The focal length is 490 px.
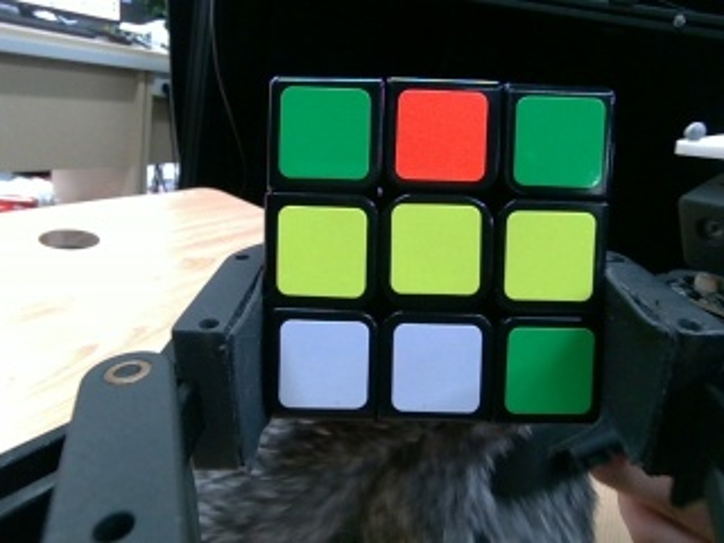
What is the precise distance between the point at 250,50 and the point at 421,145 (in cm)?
154.0

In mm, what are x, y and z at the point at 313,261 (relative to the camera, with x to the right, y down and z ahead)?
(-9, -2, 88)

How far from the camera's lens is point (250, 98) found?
1483mm

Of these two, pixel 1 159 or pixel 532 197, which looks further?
pixel 1 159

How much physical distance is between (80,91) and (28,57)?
175 mm

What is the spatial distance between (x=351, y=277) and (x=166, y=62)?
1962 mm

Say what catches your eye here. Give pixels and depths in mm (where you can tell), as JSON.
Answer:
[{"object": "cube", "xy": [440, 247], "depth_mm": 87}, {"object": "grey tuft", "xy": [392, 485]}]

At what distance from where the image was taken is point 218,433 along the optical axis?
0.077m

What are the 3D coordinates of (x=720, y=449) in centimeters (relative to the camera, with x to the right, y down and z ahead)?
(4.8, 2.4, 6.4)

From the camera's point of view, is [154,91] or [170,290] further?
[154,91]

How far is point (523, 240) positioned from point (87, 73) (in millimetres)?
1838

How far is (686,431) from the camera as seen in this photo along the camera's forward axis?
0.232 feet

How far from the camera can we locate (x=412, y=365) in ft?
0.292

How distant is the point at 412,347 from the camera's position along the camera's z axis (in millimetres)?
89

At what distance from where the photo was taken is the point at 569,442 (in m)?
0.129

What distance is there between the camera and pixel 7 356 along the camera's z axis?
0.298 meters

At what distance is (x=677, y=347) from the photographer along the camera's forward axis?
6.5cm

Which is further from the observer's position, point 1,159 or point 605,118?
point 1,159
